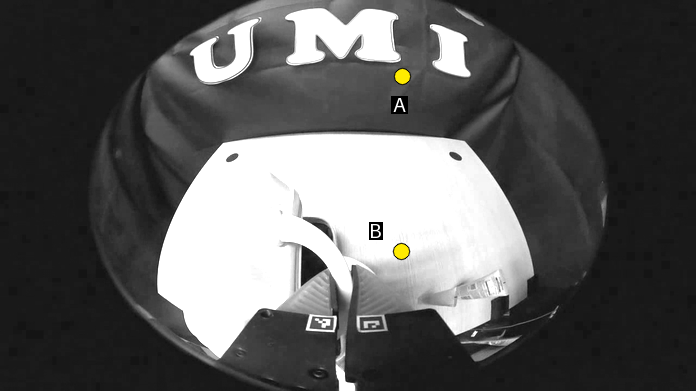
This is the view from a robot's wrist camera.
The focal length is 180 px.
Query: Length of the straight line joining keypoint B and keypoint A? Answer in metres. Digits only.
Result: 0.567
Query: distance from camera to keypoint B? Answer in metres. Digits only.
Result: 0.334
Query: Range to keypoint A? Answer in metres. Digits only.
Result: 0.395
